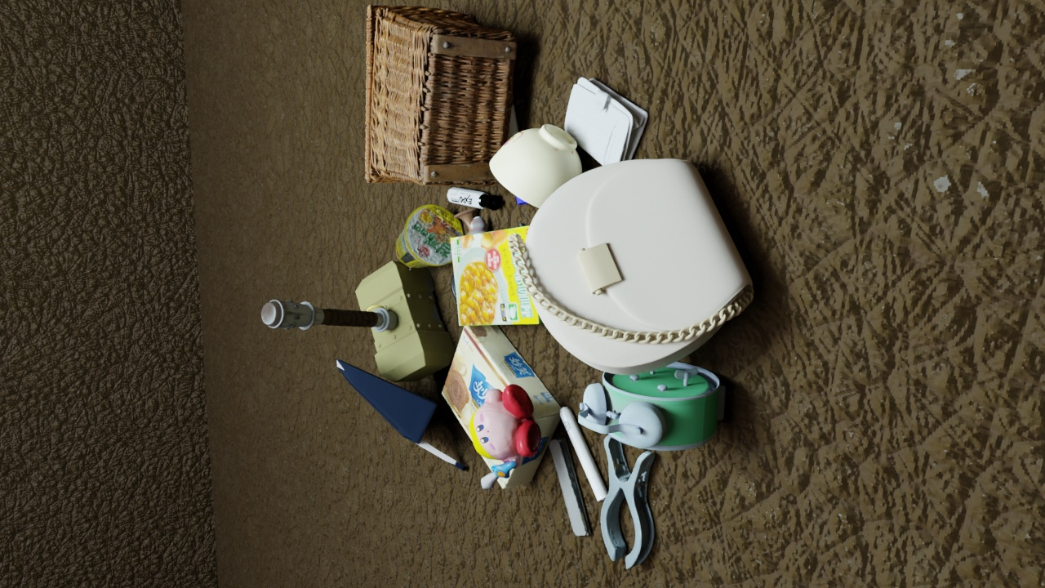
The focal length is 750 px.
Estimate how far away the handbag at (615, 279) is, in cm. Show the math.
Edges: (582, 173), (677, 361)
Physical span ≈ 21.9 cm
Span in the image = sqrt((677 - 582)^2 + (361 - 173)^2) = 211 px
Depth = focal length * physical span / span in the image = 750 * 21.9 / 211 = 77.8 cm
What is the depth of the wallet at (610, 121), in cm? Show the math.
Edges: (569, 98), (638, 143)
Physical span ≈ 9.9 cm
Span in the image = sqrt((638 - 569)^2 + (143 - 98)^2) = 82 px
Depth = focal length * physical span / span in the image = 750 * 9.9 / 82 = 90.5 cm
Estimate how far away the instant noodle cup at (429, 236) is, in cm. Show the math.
Edges: (399, 235), (463, 235)
Physical span ≈ 10.4 cm
Span in the image = 463 - 399 = 64 px
Depth = focal length * physical span / span in the image = 750 * 10.4 / 64 = 121.9 cm
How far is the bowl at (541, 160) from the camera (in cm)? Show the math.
Edges: (503, 187), (569, 134)
Physical span ≈ 10.5 cm
Span in the image = sqrt((569 - 503)^2 + (187 - 134)^2) = 85 px
Depth = focal length * physical span / span in the image = 750 * 10.5 / 85 = 92.6 cm
